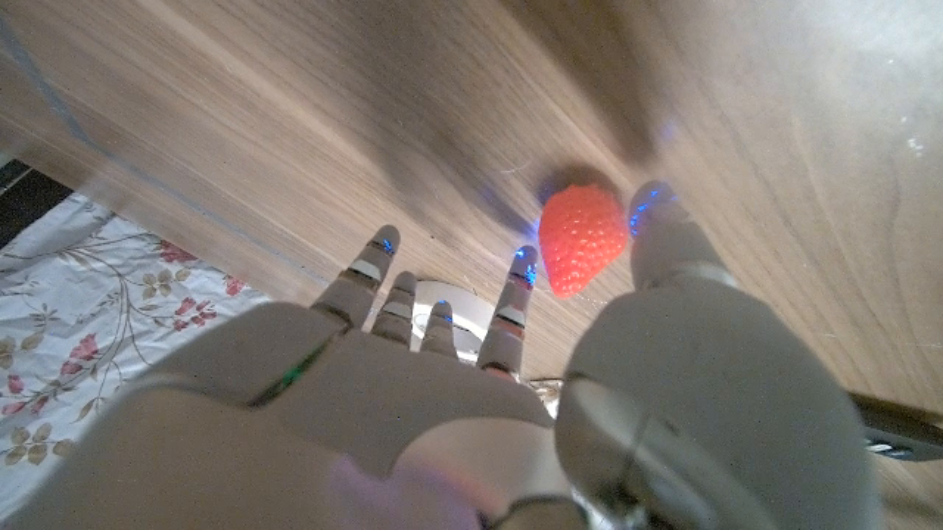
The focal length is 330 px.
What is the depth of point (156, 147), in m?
0.288
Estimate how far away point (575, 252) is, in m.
0.138
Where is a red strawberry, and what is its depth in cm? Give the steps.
Position in the image: (584, 228)
Edge pixels: (569, 188), (595, 274)
Apparent span = √((595 - 569)² + (274 - 188)²) = 90 px
True span ≈ 3.7 cm
Depth = focal length × true span / apparent span = 330 × 3.7 / 90 = 13.6 cm
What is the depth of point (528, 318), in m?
0.291
